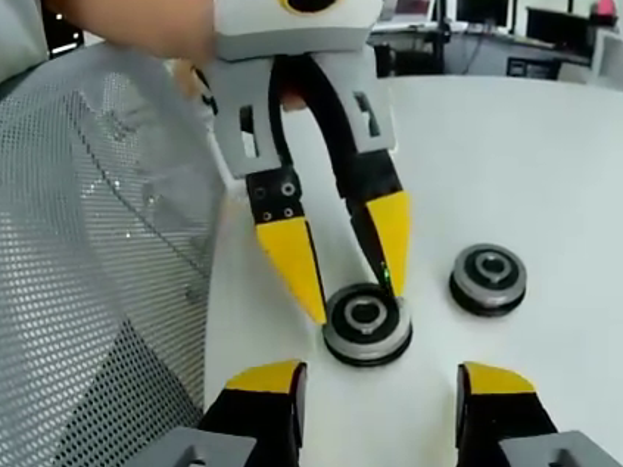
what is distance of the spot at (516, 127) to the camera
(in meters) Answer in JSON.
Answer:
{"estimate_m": 0.33}
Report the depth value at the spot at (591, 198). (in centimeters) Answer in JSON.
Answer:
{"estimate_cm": 20}
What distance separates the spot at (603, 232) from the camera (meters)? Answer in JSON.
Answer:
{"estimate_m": 0.17}
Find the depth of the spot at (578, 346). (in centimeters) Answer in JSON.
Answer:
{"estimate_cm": 11}
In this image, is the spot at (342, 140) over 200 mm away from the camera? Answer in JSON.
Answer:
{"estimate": false}
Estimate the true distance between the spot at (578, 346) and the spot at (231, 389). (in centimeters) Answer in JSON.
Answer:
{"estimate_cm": 17}
